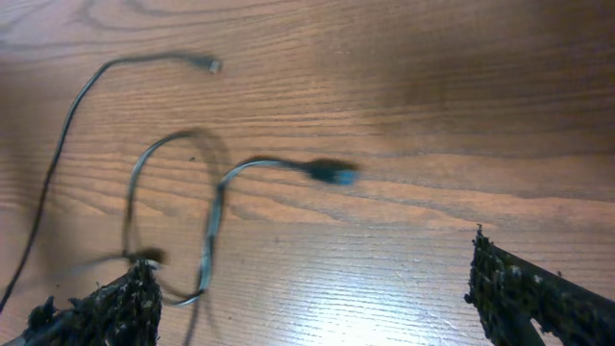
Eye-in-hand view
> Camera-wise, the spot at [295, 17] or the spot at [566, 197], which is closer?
The spot at [566, 197]
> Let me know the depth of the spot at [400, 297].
22.4 cm
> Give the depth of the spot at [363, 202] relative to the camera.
24.0 cm
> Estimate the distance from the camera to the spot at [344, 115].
25.2 cm
